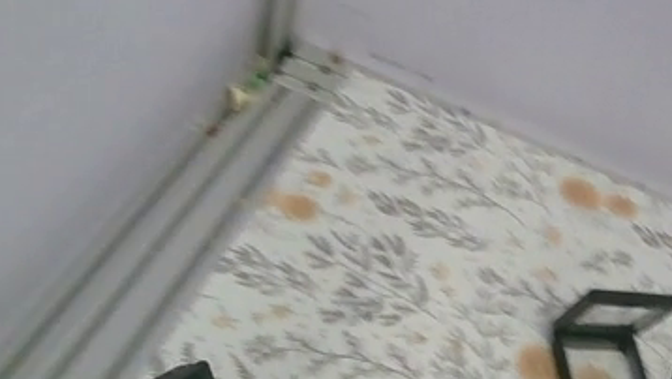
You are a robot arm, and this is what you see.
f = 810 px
**Straight-line distance, the surface at column 599, row 156 to the surface at column 460, row 351?**
Just about 28.3 cm.

**Straight-line distance, the surface at column 357, row 136 to the surface at column 427, row 364?**
Just about 23.5 cm.

**Straight-line distance, the surface at column 663, row 239 to the surface at column 650, row 2?**
Just about 20.3 cm.

**From the camera, how far is the surface at column 0, row 66?**
It's 45.3 cm away.

**Estimate the distance from the camera to the surface at column 427, row 364.**
Depth: 55.4 cm.

**Is it the case that the surface at column 650, row 2 is closer to the camera than the surface at column 599, row 156? Yes or no?**
Yes.

